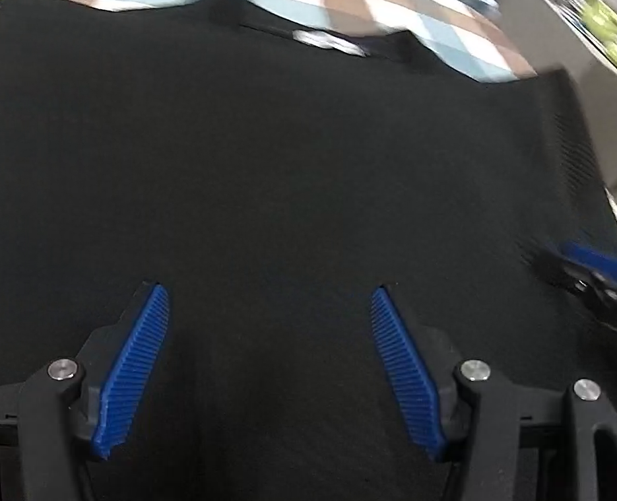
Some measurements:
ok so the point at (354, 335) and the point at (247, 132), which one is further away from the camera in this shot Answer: The point at (247, 132).
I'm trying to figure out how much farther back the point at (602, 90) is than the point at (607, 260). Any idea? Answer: Around 40.2 cm.
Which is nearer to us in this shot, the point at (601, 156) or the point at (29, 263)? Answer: The point at (29, 263).
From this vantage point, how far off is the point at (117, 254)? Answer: Around 15.3 cm.
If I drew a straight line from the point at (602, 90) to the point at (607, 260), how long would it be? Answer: Around 64.2 cm.
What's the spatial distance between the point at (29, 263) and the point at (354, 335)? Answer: Around 13.8 cm.
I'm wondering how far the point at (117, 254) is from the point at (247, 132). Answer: Around 9.8 cm.
